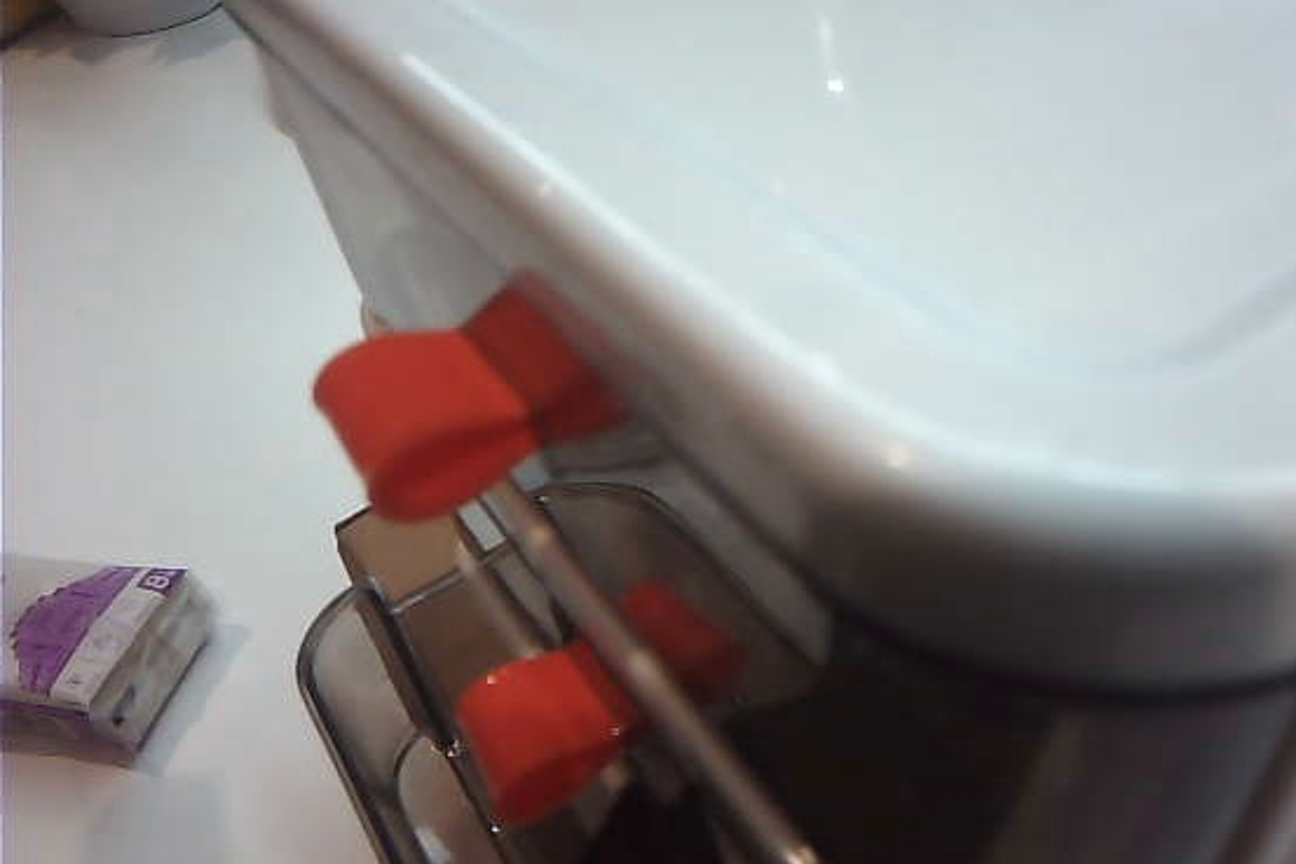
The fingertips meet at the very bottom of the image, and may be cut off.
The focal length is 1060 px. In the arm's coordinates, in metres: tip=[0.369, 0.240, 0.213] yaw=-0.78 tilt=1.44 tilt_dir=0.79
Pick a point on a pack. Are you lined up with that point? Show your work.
Pack: at (94, 659)
Going straight down, the gripper lands: below the image
Error right in the image ≈ -0.193 m
Error up in the image ≈ 0.142 m
Image right, in the arm's axes = (cos(yaw), sin(yaw)) = (cos(-0.78), sin(-0.78)) = (0.711, -0.703)
Image up, in the arm's axes = (-sin(yaw), cos(yaw)) = (0.703, 0.711)
Move = error right * image right + error up * image up = -0.193 * (0.711, -0.703) + 0.142 * (0.703, 0.711) = (-0.037, 0.237) m
Goal = tip + move = (0.369, 0.240) + (-0.037, 0.237) = (0.332, 0.477) m
Distance to move = sqrt((-0.037)^2 + 0.237^2) = 0.240 m
Lined up (within 0.02 m)? 0.240 >= 0.02, so no
